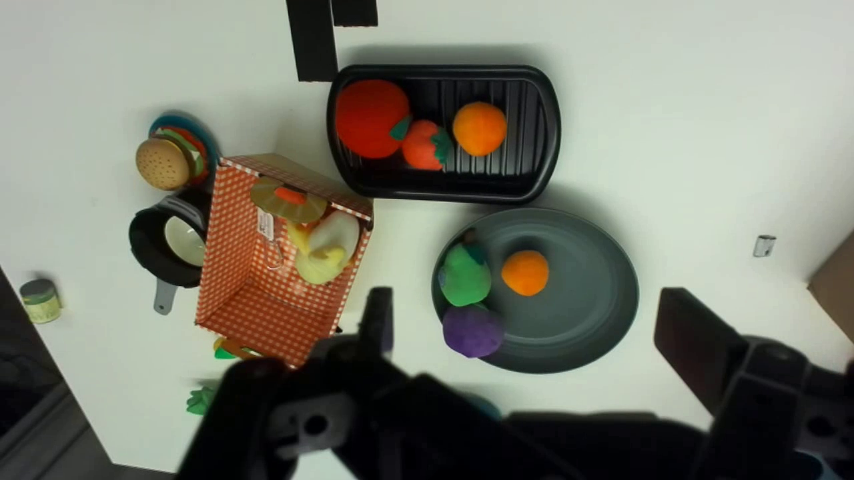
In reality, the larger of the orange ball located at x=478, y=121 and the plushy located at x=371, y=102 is the plushy.
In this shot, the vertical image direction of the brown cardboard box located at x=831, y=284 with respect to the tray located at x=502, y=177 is down.
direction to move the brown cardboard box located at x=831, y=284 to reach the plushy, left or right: left
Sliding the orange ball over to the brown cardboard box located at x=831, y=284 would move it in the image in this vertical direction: down.
